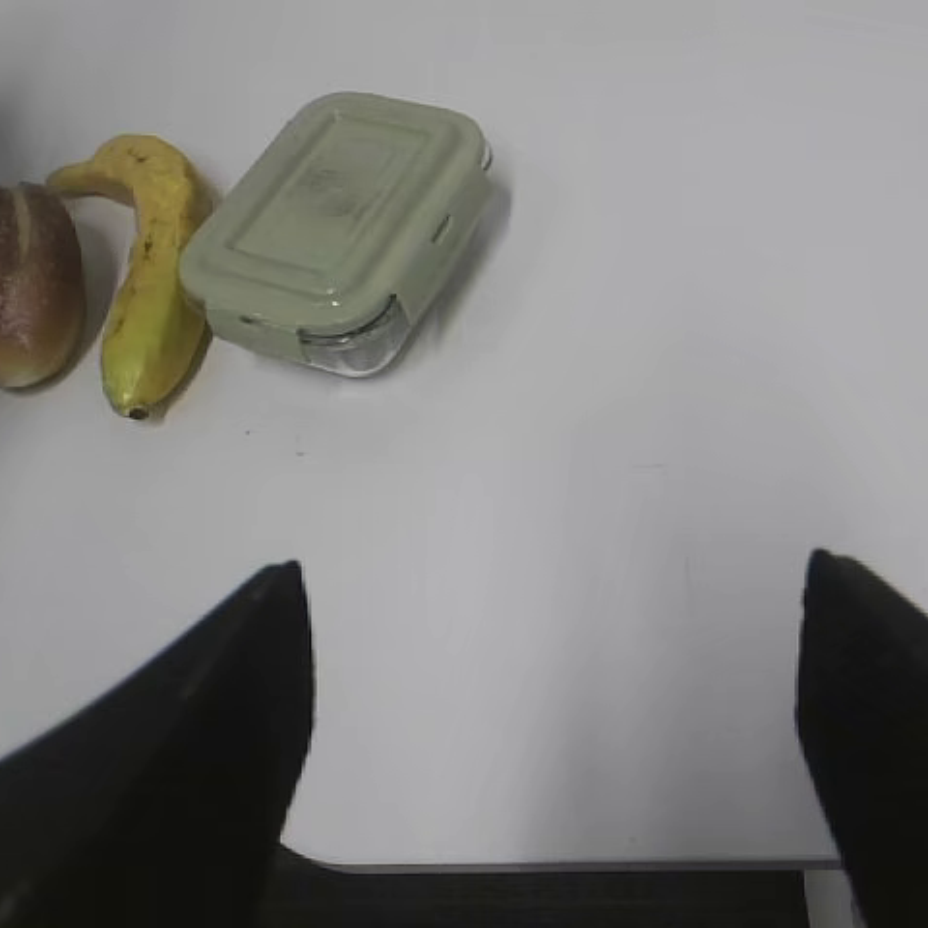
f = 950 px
Only counting the approach direction, the lunch box seen at (337, 223) is forward of the fingertip plane by 314 mm.
With the gripper as reference, the lunch box seen at (337, 223) sits to the left.
